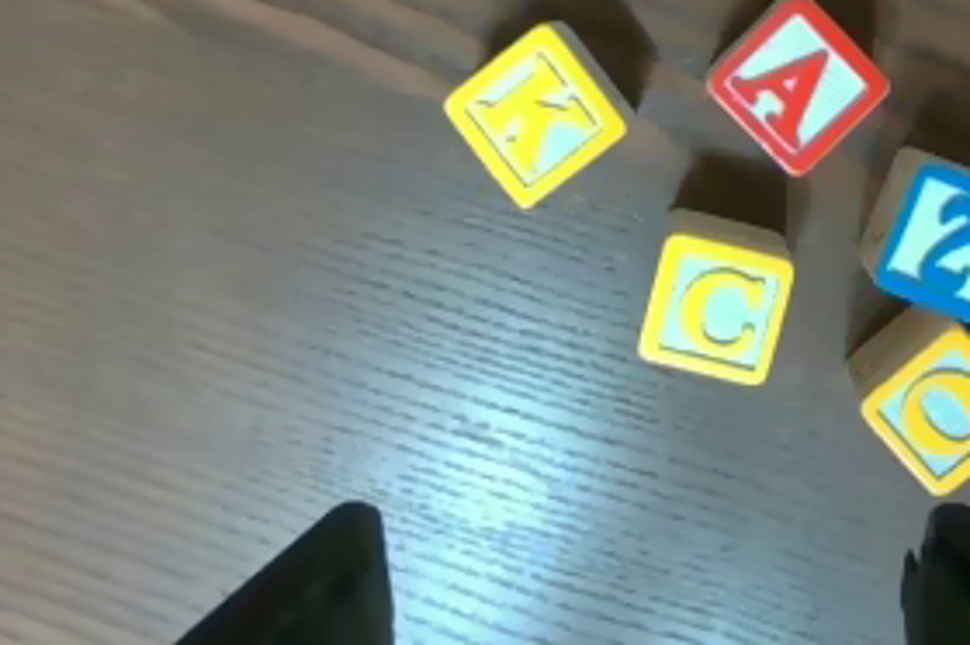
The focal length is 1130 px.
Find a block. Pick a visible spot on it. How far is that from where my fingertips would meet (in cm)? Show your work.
Where the fingertips would meet: pixel (627, 569), depth ≈ 9.5 cm
Block: pixel (801, 81), depth ≈ 24.3 cm
Ahead = object depth - fingertip depth = 24.3 - 9.5 = 14.8 cm
Right of the fingertips ≈ 3.6 cm
Down from the fingertips ≈ -5.3 cm
Distance = √(ahead² + right² + down²) = √(14.8² + 3.6² + (-5.3)²) = 16.1 cm
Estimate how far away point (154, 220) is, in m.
0.286
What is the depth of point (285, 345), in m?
0.289
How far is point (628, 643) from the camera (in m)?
0.297
